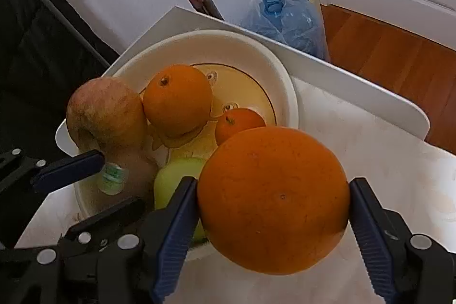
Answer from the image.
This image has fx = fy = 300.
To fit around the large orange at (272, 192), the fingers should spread 2.2 in.
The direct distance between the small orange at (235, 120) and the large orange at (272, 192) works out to 4.0 in.
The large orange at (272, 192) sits 3.8 in from the camera.
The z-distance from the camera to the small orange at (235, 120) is 7.7 in.
